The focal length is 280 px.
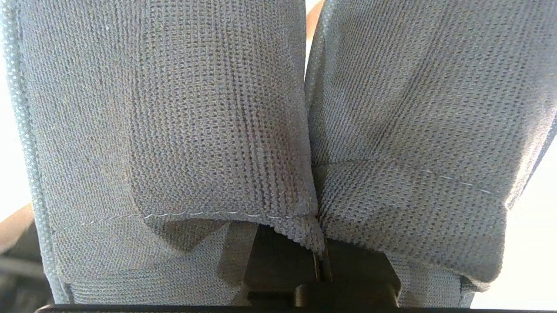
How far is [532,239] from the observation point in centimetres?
43.9

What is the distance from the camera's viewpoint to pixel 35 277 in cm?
36.0

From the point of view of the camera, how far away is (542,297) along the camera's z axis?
1.522 ft
